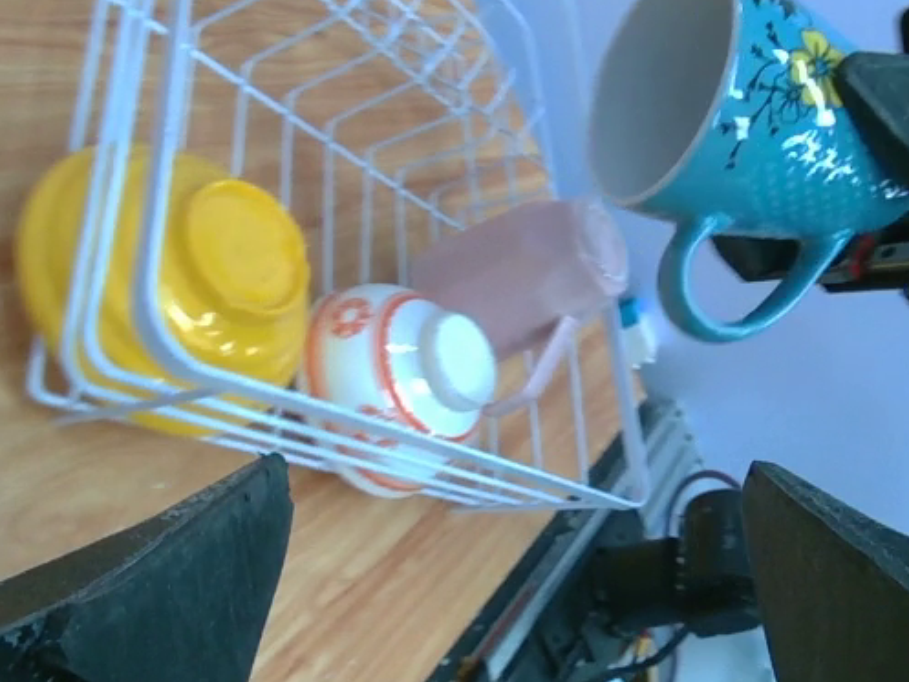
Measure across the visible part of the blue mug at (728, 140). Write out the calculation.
Real span: about 7.4 cm
Edges: (615, 202), (832, 85)
Span in pixels = sqrt((832 - 615)^2 + (202 - 85)^2) = 247 px
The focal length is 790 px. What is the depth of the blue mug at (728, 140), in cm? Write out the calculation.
Distance from the camera = focal length * real span / span in pixels = 790 * 7.4 / 247 = 23.7 cm
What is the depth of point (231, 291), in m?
0.294
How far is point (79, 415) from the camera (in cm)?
28.9
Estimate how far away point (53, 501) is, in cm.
29.0
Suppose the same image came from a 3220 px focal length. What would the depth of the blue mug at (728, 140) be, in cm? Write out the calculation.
Distance from the camera = focal length * real span / span in pixels = 3220 * 7.4 / 247 = 96.5 cm
